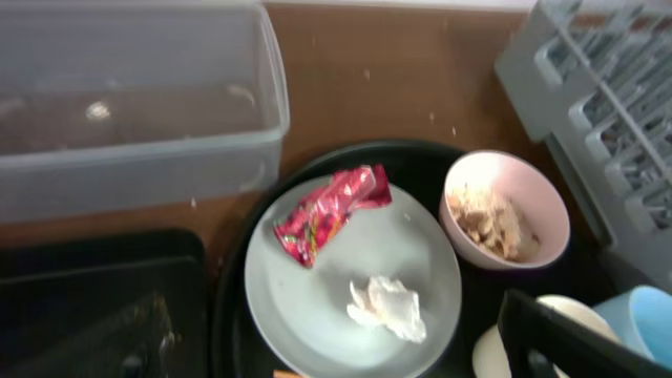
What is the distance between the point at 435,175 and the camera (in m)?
0.385

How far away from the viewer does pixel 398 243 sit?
1.086 ft

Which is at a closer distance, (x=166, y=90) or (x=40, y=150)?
(x=40, y=150)

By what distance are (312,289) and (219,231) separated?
0.336ft

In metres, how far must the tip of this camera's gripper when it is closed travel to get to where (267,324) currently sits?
0.190

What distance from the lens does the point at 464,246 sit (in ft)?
0.982

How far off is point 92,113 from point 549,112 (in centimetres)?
52.5

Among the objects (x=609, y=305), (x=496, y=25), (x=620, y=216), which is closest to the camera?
(x=609, y=305)

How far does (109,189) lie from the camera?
27.9 cm

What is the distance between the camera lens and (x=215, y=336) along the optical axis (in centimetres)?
26.1

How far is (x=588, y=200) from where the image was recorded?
14.48 inches

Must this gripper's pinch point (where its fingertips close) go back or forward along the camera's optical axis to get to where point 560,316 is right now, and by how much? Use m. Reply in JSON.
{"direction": "back", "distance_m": 0.020}

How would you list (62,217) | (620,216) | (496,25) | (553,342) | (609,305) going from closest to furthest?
(553,342) → (609,305) → (62,217) → (620,216) → (496,25)

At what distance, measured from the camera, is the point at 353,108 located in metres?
0.426

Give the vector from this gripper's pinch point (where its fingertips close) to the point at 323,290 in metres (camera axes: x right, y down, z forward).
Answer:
(-0.010, 0.054, 0.203)

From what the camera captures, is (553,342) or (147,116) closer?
(553,342)

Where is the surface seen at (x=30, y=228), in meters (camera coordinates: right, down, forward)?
(-0.266, 0.034, 0.294)

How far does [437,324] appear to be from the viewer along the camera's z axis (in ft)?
0.946

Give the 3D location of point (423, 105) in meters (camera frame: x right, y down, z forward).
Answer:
(0.114, -0.111, 0.447)

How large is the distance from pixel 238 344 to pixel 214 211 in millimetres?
125

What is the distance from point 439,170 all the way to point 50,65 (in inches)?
16.62

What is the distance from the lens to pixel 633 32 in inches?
19.07

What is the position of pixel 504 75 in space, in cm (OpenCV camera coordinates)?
(24.3, -16.6, 49.0)

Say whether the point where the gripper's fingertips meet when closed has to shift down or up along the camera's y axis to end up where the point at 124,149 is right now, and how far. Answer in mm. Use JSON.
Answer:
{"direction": "up", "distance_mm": 62}

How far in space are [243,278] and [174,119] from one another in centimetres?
20.3

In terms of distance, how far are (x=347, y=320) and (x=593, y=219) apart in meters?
0.290
